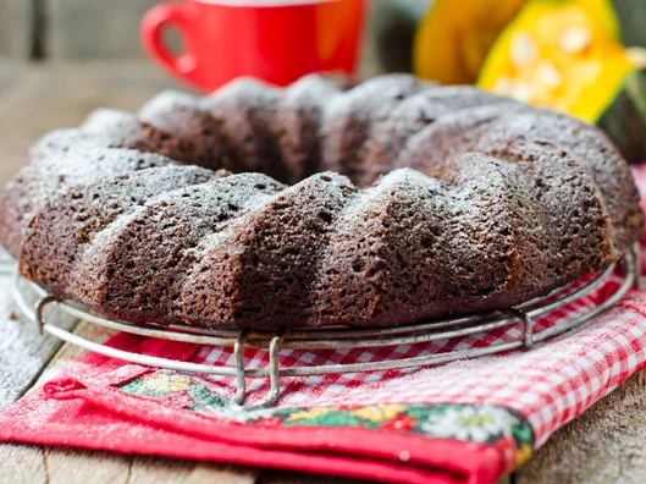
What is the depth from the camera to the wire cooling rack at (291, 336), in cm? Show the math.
Edge pixels: (23, 313), (638, 285)
Real size parallel to the image plane ≈ 19.7 cm
Size in pixels = √((638 − 23)² + (313 − 285)²) = 616 px
Focal length ≈ 1560 px
Distance from the camera = focal length × real size ÷ size in pixels = 1560 × 19.7 ÷ 616 = 49.9 cm
